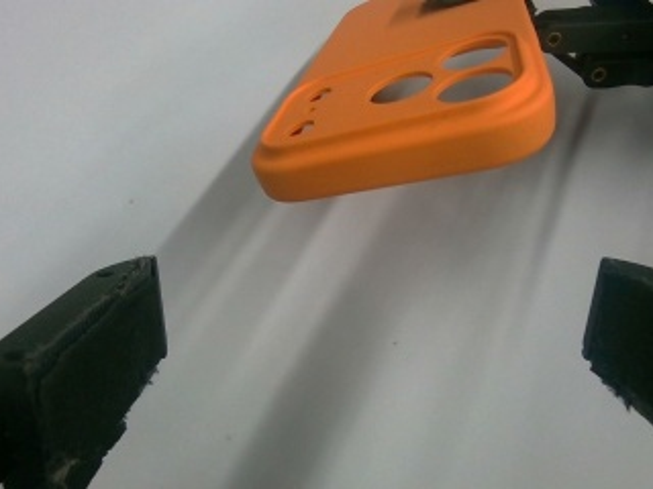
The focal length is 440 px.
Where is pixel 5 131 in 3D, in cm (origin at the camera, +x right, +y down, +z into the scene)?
(-14.2, -5.0, 19.7)

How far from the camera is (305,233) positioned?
199 mm

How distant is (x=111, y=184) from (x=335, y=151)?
0.432 feet

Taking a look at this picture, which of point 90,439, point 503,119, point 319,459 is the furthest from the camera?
point 319,459

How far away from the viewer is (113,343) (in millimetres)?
73

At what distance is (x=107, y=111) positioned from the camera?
0.209 meters

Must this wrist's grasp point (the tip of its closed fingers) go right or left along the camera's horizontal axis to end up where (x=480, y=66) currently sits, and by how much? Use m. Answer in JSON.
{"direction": "right", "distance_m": 0.026}

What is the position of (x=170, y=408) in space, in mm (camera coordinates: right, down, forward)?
(-56, 60, 161)

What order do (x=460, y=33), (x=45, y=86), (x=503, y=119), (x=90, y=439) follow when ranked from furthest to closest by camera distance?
(x=45, y=86), (x=460, y=33), (x=503, y=119), (x=90, y=439)

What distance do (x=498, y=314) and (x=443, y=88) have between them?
126mm

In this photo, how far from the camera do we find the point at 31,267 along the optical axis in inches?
6.87

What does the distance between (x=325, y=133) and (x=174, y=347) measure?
0.108m

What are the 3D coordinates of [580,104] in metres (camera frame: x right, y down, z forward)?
(0.154, -0.085, 0.264)

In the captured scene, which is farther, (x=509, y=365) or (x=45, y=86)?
(x=45, y=86)

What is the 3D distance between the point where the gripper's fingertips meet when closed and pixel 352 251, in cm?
8.6

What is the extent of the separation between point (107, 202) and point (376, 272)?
4.72 inches

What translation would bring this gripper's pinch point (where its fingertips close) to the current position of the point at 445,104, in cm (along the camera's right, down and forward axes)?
(1.4, -3.8, -1.7)

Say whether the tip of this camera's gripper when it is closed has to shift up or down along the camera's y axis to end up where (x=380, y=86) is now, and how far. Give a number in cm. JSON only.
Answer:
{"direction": "up", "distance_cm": 5.1}

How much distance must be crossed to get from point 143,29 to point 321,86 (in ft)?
0.494

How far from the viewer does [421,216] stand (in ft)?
0.698

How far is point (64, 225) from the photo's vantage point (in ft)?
0.601

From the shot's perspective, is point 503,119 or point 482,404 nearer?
point 503,119

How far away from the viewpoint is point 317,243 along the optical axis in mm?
198

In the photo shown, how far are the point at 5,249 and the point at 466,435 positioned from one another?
19.6 cm

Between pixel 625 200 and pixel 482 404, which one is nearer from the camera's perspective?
pixel 482 404

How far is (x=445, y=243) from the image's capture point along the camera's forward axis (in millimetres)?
209

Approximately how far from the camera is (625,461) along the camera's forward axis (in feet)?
0.588
